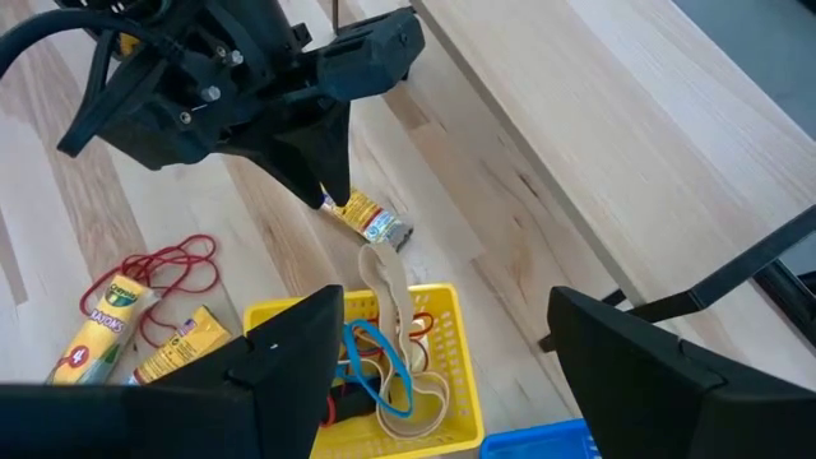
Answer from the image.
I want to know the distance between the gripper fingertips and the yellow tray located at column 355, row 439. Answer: 9.7 in.
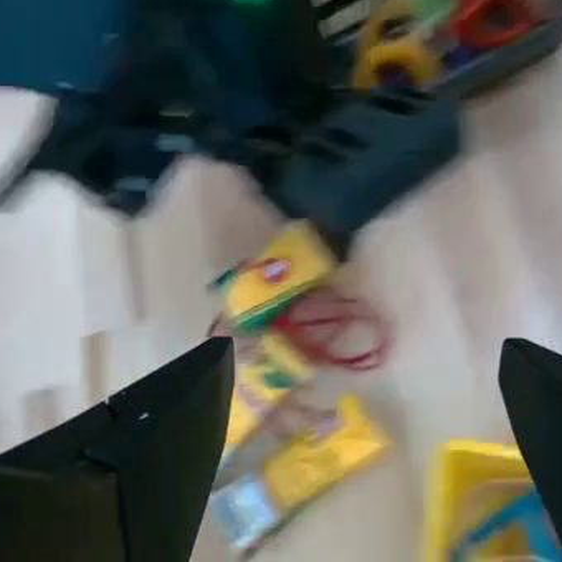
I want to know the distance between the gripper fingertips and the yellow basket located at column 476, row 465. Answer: 6.2 in.
